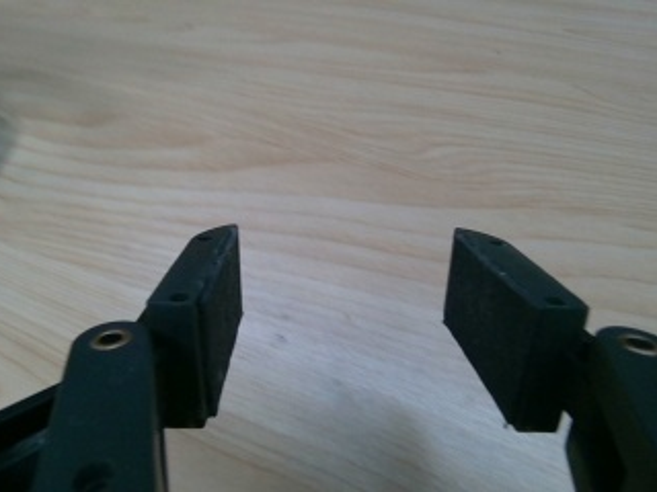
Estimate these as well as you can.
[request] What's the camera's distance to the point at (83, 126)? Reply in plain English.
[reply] The point at (83, 126) has a depth from the camera of 20.7 cm.
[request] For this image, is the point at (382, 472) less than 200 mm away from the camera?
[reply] yes
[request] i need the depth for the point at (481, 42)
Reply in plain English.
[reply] The point at (481, 42) appears at a camera distance of 26.0 cm.
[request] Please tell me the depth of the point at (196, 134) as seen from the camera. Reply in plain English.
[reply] The distance between the lens and the point at (196, 134) is 20.4 cm.
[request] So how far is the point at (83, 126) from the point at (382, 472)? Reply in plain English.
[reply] The estimated distance from the point at (382, 472) to the point at (83, 126) is 20.0 cm.
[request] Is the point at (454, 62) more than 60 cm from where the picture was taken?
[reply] no
